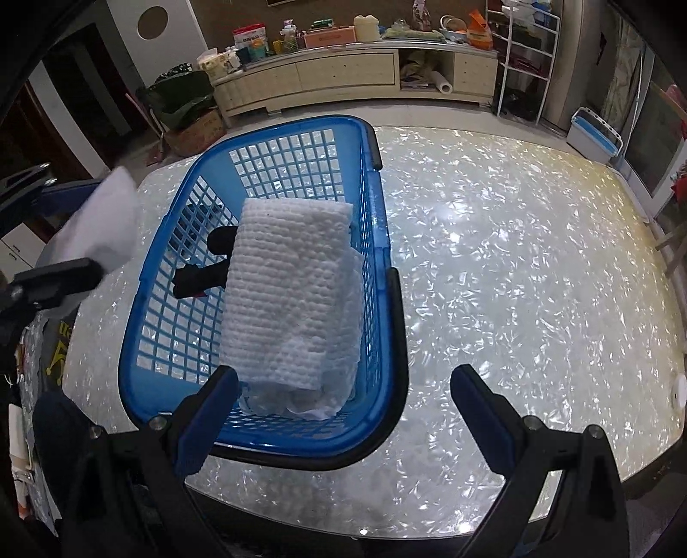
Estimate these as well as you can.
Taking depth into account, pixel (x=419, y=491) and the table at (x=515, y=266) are 26.1 cm apart.
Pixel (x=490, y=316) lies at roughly 24.3 cm from the camera.
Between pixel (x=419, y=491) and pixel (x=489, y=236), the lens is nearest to pixel (x=419, y=491).
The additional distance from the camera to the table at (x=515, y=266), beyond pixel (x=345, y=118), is 5.5 cm.
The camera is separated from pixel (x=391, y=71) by 107.0 cm.
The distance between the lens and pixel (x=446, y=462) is 18.9 cm.
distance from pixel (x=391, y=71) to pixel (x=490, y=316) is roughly 150.9 cm
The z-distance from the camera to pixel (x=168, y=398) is 15.0 cm.
